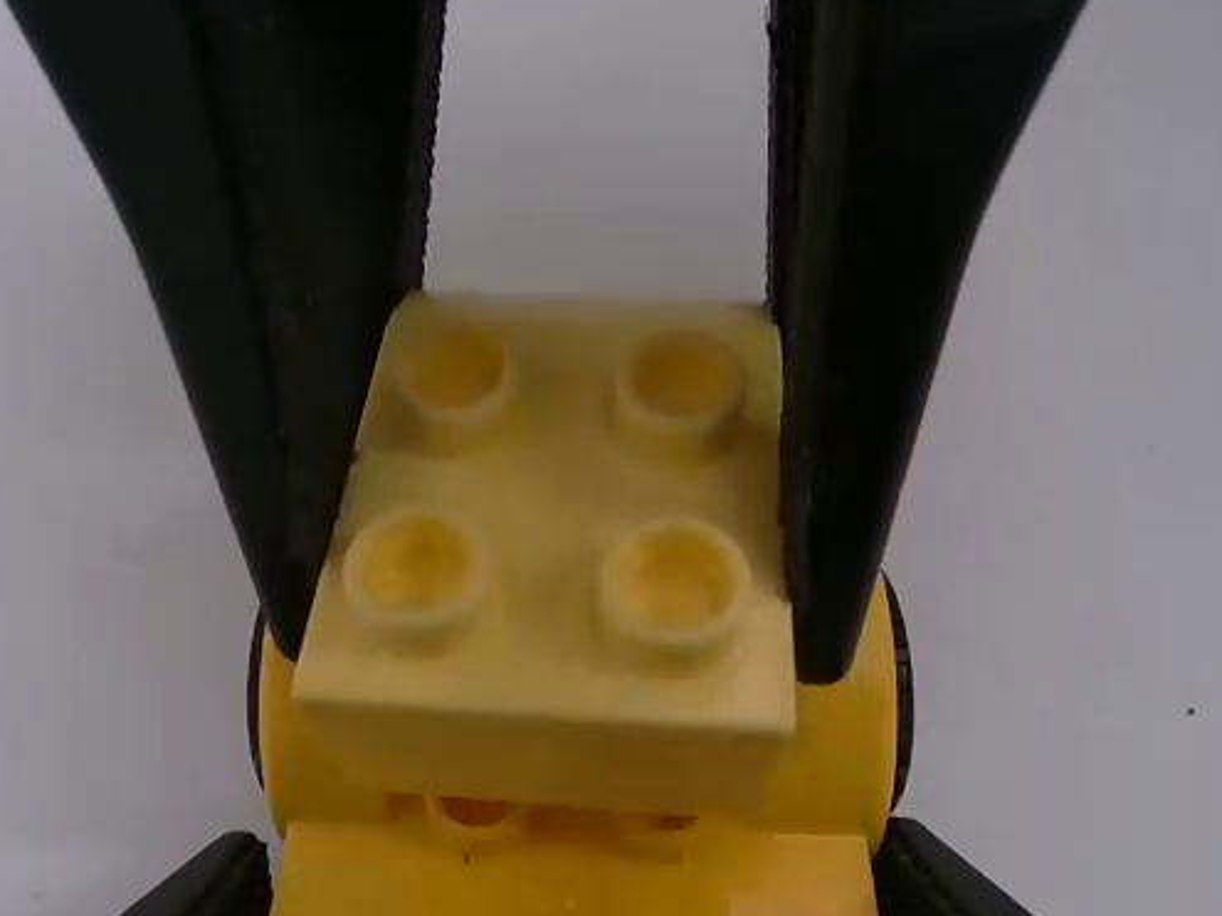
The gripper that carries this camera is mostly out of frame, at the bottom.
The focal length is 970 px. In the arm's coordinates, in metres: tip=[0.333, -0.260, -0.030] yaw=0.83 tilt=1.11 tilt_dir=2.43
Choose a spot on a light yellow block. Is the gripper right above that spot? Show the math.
Light yellow block: pixel (467, 665)
Where the gripper would land: (566, 882)
Error right in the image ~ -0.004 m
Error up in the image ~ 0.003 m
Image right, in the arm's axes = (cos(yaw), sin(yaw)) = (cos(0.83), sin(0.83)) = (0.675, 0.738)
Image up, in the arm's axes = (-sin(yaw), cos(yaw)) = (-0.738, 0.675)
Move = error right * image right + error up * image up = -0.004 * (0.675, 0.738) + 0.003 * (-0.738, 0.675) = (-0.005, -0.001) m
Goal = tip + move = (0.333, -0.260) + (-0.005, -0.001) = (0.328, -0.261) m
Distance to move = sqrt((-0.005)**2 + (-0.001)**2) = 0.005 m
Lined up (within 0.02 m)? 0.005 < 0.02, so yes
